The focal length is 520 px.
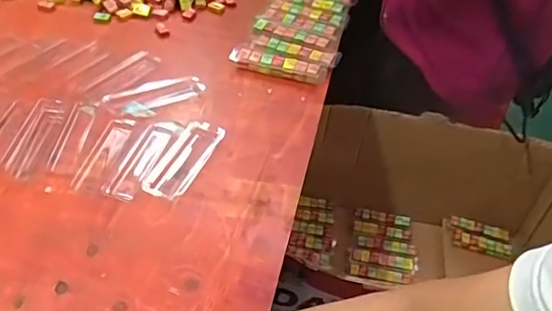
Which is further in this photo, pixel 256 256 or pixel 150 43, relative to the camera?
pixel 150 43

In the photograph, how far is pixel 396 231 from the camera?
1.130m

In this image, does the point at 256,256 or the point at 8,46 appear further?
the point at 8,46

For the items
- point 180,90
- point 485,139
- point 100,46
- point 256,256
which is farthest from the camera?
point 485,139

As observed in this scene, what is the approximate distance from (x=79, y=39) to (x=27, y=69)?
0.393 feet

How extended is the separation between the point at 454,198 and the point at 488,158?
10.7 cm

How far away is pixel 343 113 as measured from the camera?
1.081m

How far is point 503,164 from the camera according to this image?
1070mm

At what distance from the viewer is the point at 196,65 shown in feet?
2.524

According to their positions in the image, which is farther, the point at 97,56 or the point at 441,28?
the point at 441,28

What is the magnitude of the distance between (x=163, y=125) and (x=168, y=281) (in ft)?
0.785

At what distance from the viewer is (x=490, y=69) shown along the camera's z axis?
1146 mm

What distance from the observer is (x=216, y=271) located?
51.5 centimetres

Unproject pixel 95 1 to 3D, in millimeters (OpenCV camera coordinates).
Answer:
(-305, -257, 879)

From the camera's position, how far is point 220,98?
732 millimetres

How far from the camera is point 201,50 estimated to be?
81.6cm

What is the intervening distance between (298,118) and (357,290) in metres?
0.263

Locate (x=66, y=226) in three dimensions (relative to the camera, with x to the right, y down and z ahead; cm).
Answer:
(-22.3, 7.5, 52.8)

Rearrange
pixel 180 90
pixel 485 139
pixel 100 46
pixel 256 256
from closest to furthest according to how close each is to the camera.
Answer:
pixel 256 256, pixel 180 90, pixel 100 46, pixel 485 139

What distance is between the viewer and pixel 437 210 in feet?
3.749

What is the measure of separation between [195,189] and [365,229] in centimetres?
61.0

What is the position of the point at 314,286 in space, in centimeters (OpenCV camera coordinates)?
(5.8, 20.3, 80.1)

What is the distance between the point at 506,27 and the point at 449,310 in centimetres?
83.1
